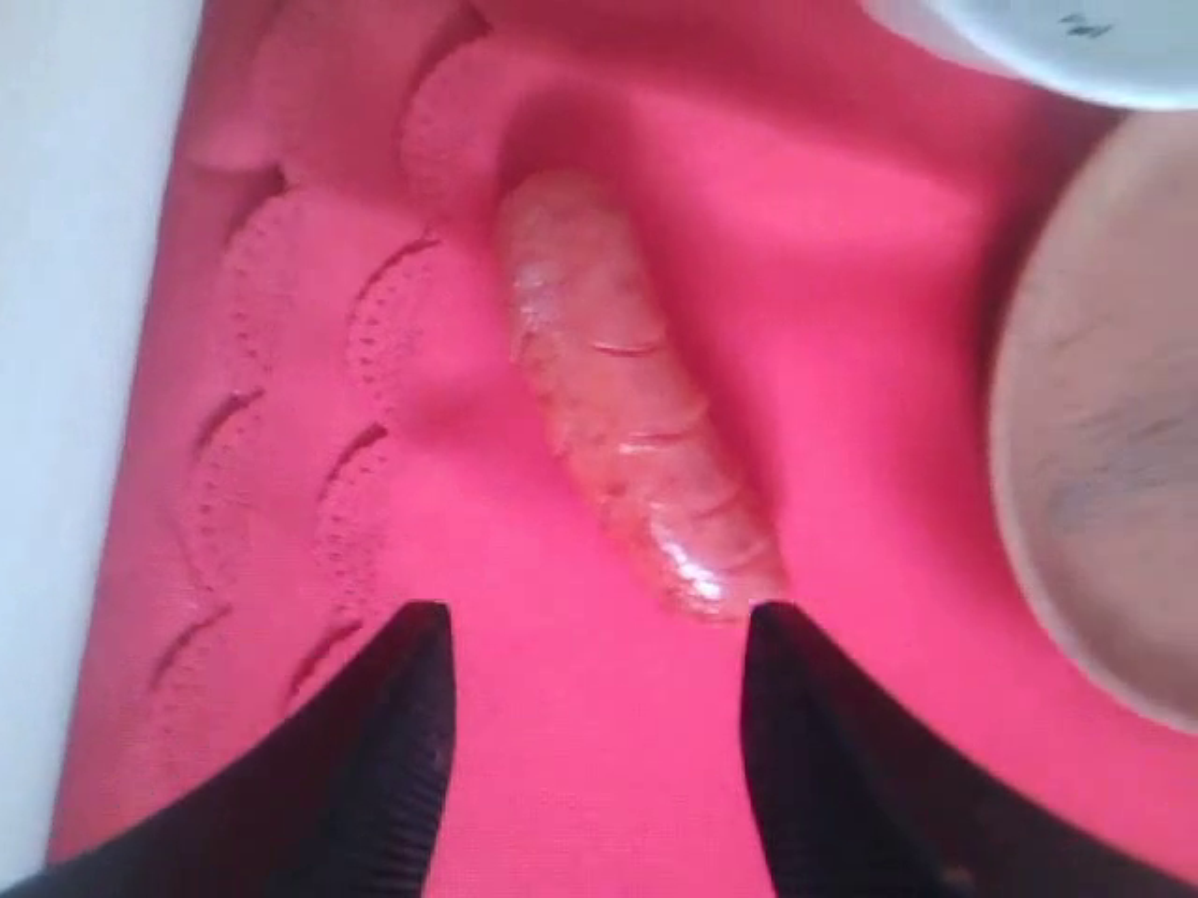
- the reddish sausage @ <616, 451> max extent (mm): 87
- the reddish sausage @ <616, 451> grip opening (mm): 28
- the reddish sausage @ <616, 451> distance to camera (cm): 16.1
